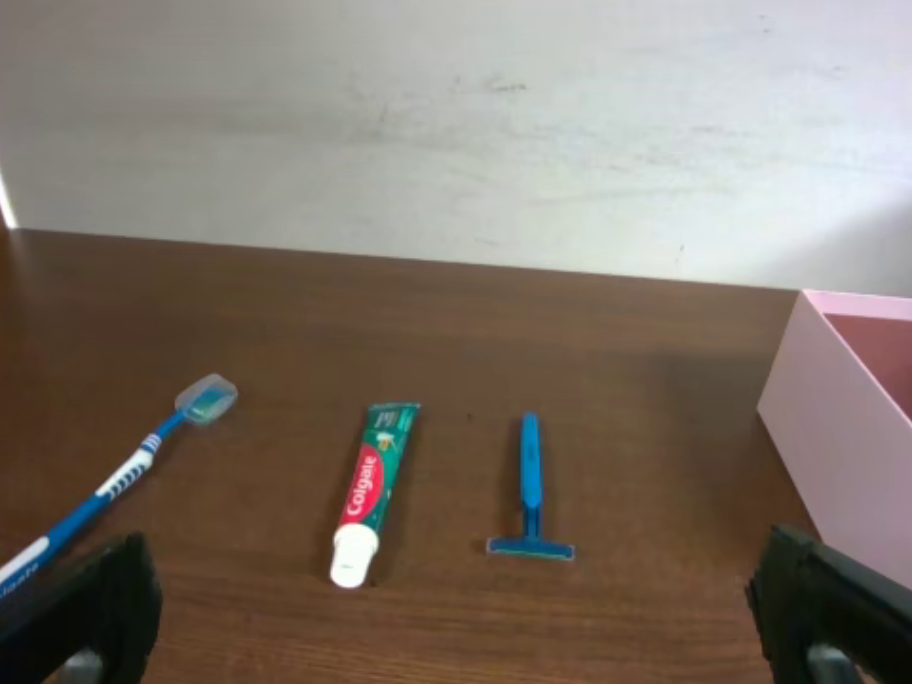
Which way would a fan aimed from the toothpaste tube near 390,417 at the toothbrush near 208,398 push the air, right or left as seen by the camera?
Answer: left
With the camera looking straight north, which compass direction, west or east, leads from the toothpaste tube near 390,417 toward the toothbrush near 208,398?
Answer: west
Reading the camera's view from left to right, is the gripper reached after the cap near 356,542?
Answer: yes
